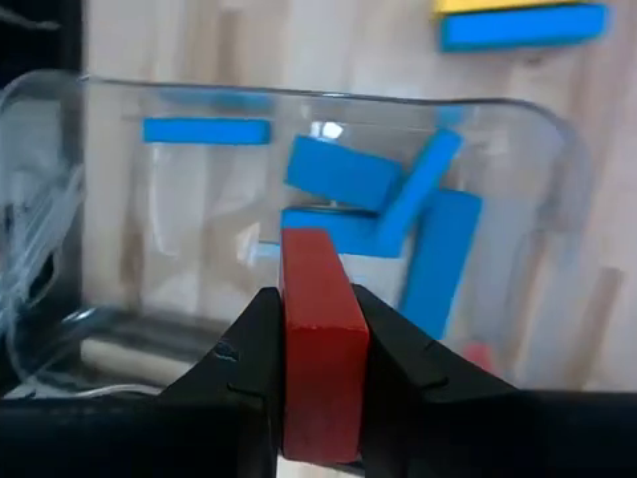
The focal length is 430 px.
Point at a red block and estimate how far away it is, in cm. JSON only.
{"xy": [325, 323], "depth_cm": 7.8}
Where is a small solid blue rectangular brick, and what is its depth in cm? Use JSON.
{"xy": [234, 132], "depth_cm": 25.8}
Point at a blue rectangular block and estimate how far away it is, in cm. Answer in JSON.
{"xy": [567, 24], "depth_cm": 21.2}
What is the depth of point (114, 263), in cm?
32.8
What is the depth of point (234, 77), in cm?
27.9
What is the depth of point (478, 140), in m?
0.255
